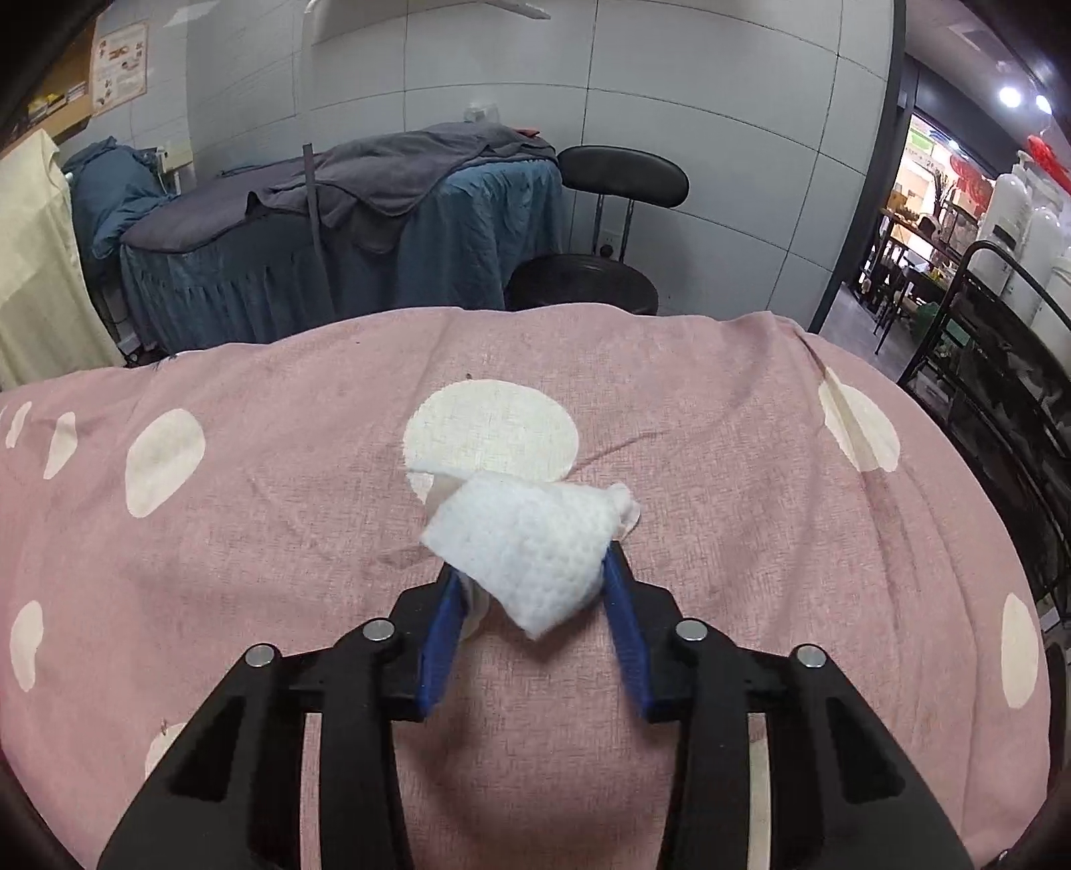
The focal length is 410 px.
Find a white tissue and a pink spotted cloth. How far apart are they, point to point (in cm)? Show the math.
White tissue: at (533, 545), depth ≈ 10.5 cm
Pink spotted cloth: at (284, 527), depth ≈ 13.7 cm
Offset across the image ≈ 9.8 cm
Depth offset = 13.7 − 10.5 = 3.2 cm
Straight-line distance = √(offset across the image² + depth offset²) = √(9.8² + 3.2²) = 10.3 cm
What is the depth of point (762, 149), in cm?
68.3
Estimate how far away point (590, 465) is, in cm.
14.8
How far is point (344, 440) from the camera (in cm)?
16.1
